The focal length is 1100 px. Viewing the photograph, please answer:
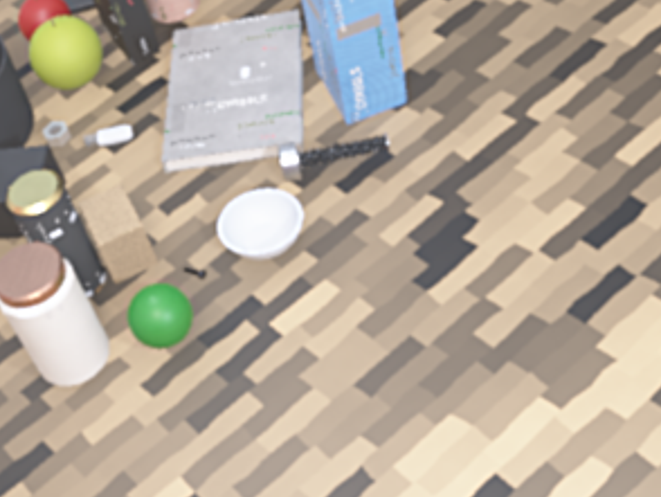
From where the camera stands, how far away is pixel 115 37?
1263 millimetres

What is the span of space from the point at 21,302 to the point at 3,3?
25.39 inches

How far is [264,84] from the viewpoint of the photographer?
3.851ft

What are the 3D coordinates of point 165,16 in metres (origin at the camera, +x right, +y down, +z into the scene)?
(-0.194, -0.272, 1.284)

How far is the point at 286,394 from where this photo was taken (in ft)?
3.062

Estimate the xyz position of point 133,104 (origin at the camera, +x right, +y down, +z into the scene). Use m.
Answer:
(-0.219, -0.161, 1.212)

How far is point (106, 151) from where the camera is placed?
3.833 ft

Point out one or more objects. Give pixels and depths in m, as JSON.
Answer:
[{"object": "jar", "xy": [50, 313], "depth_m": 0.891}, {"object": "box", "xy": [118, 232], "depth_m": 1.006}]

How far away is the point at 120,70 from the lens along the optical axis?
1.255m

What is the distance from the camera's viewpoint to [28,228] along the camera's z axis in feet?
3.127

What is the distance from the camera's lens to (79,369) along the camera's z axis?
95.3 centimetres

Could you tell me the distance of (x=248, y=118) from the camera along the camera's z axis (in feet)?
3.751
